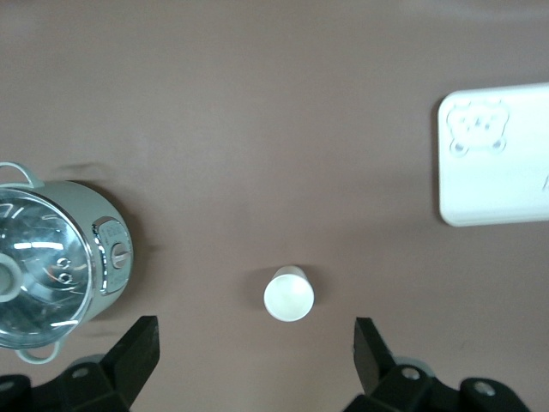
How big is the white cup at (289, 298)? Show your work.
Real span ≈ 8.2 cm
Edge pixels: (275, 273), (301, 319)
Span in the image = √((301 − 275)² + (319 − 273)²) = 53 px
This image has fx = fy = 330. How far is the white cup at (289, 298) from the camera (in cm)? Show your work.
Depth = focal length × real span ÷ span in the image = 330 × 8.2 ÷ 53 = 51.1 cm
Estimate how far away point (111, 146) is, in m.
0.58
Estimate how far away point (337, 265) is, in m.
0.60
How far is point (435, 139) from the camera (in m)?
0.56
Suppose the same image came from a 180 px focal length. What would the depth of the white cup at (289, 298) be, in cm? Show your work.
Depth = focal length × real span ÷ span in the image = 180 × 8.2 ÷ 53 = 27.8 cm
